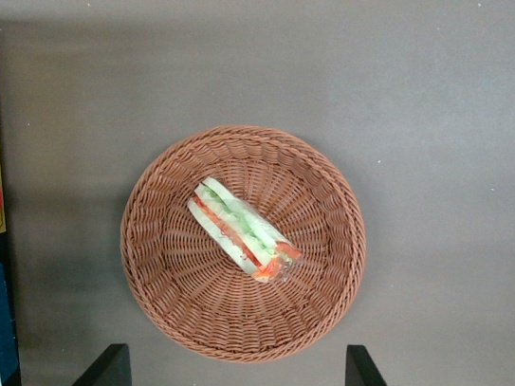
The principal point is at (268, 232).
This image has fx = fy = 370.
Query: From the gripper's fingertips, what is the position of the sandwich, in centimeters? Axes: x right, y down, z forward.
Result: [-1.5, -5.4, 21.7]
